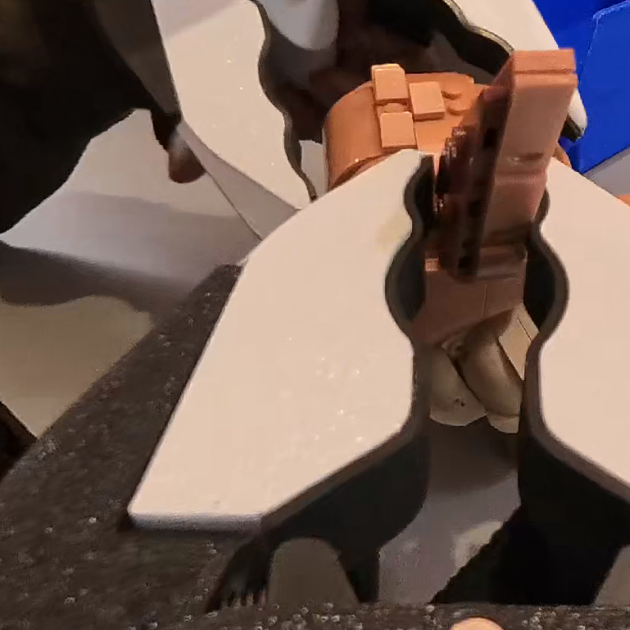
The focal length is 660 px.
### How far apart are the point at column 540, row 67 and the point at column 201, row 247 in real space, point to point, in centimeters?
About 31.8 centimeters

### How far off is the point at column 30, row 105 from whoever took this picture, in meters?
About 0.315 meters

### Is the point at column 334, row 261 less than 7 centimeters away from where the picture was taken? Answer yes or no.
No

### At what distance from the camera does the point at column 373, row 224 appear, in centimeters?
About 10.4 centimeters

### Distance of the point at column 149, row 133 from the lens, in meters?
About 0.506 meters

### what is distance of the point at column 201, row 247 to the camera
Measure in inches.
About 14.9 inches

